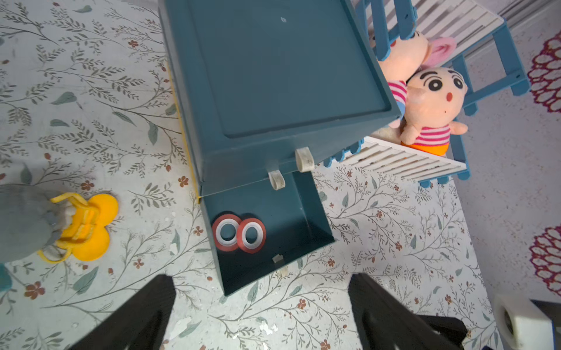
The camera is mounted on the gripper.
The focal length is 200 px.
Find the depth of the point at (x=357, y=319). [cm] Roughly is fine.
The range from the camera to the point at (x=357, y=319) is 9 centimetres.

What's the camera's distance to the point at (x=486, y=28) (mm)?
Seen from the camera, the point at (x=486, y=28) lies at a depth of 408 millimetres.

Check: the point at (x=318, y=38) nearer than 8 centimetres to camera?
no

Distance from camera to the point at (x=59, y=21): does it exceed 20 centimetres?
yes

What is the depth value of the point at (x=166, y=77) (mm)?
The point at (x=166, y=77) sits 358 millimetres from the camera.

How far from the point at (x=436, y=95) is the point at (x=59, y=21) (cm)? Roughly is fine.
The point at (x=436, y=95) lies at a distance from the point at (x=59, y=21) of about 67 centimetres.

